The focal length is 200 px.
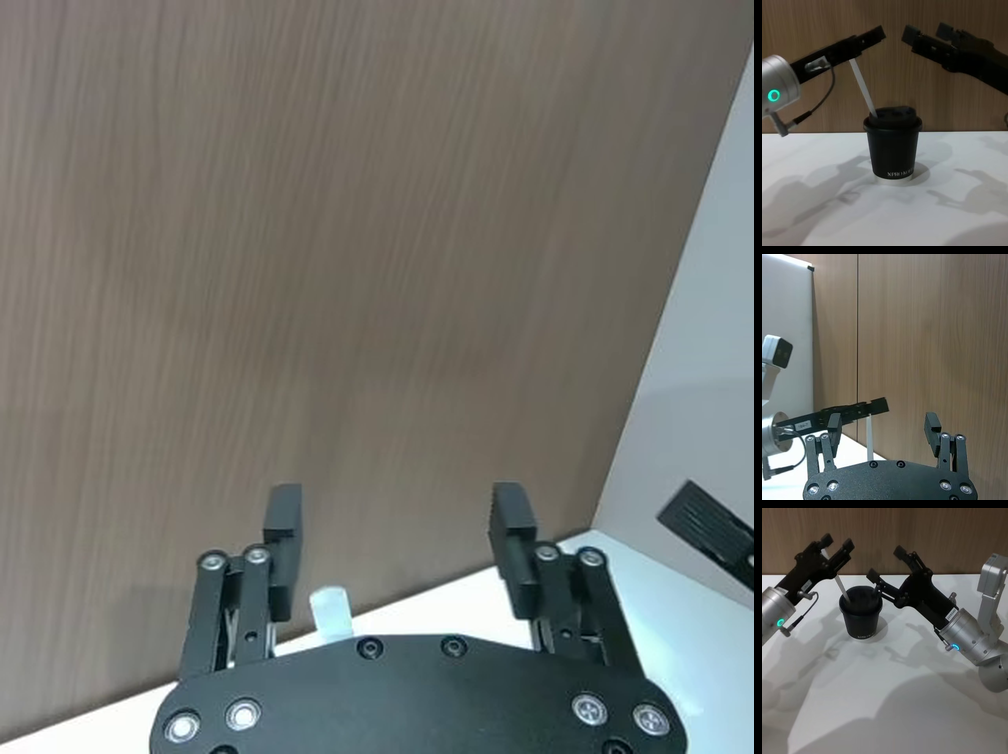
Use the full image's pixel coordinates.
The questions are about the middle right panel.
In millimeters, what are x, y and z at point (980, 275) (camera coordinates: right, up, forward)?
(158, 169, 345)

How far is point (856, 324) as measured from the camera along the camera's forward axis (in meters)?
0.615

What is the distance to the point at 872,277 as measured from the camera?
0.546 meters

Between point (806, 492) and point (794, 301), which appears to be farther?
point (794, 301)

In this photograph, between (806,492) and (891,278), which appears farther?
(891,278)

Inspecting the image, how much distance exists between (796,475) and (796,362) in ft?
1.569

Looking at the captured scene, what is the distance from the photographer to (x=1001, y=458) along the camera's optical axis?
13.30 inches

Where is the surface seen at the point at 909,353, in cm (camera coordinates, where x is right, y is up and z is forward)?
(5.6, 5.5, 47.1)

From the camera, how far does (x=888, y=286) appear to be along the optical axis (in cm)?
50.6

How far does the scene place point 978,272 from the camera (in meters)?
0.346

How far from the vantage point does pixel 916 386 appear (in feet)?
1.509

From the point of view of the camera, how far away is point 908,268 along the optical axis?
456 millimetres

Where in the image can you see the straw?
(869, 435)

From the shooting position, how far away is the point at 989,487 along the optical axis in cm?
35.4

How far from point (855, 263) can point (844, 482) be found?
0.636 m

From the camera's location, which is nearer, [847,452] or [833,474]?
[833,474]

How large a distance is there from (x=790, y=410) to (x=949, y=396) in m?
0.679

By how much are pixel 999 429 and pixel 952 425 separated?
0.084 metres
